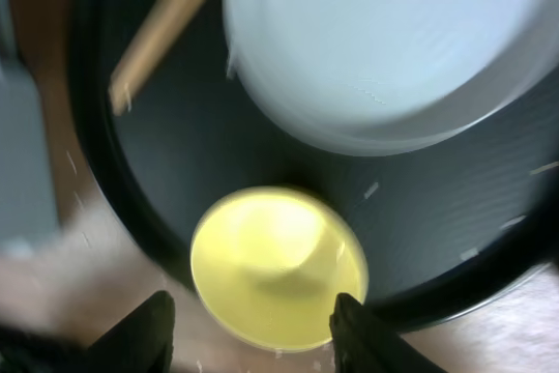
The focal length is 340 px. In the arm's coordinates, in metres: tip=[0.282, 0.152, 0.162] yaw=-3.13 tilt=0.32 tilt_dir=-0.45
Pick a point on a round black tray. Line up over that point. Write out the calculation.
Round black tray: pixel (195, 148)
Where the gripper would land: (316, 172)
Error right in the image ≈ -0.098 m
Error up in the image ≈ 0.011 m
Image right, in the arm's axes = (cos(yaw), sin(yaw)) = (cos(-3.13), sin(-3.13)) = (-1.000, -0.012)
Image up, in the arm's axes = (-sin(yaw), cos(yaw)) = (0.012, -1.000)
Move = error right × image right + error up × image up = -0.098 × (-1.000, -0.012) + 0.011 × (0.012, -1.000) = (0.098, -0.010) m
New position = tip + move = (0.282, 0.152) + (0.098, -0.010) = (0.380, 0.142) m
Length of the move = √(0.098² + (-0.010)²) = 0.099 m
Already lined up (within 0.02 m)? 0.099 ≥ 0.02, so no
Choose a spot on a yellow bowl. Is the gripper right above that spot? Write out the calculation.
Yellow bowl: pixel (277, 255)
Where the gripper would land: (316, 172)
Error right in the image ≈ -0.027 m
Error up in the image ≈ -0.071 m
Image right, in the arm's axes = (cos(yaw), sin(yaw)) = (cos(-3.13), sin(-3.13)) = (-1.000, -0.012)
Image up, in the arm's axes = (-sin(yaw), cos(yaw)) = (0.012, -1.000)
Move = error right × image right + error up × image up = -0.027 × (-1.000, -0.012) + (-0.071) × (0.012, -1.000) = (0.026, 0.071) m
New position = tip + move = (0.282, 0.152) + (0.026, 0.071) = (0.308, 0.223) m
Length of the move = √(0.026² + 0.071²) = 0.076 m
Lined up (within 0.02 m)? 0.076 ≥ 0.02, so no
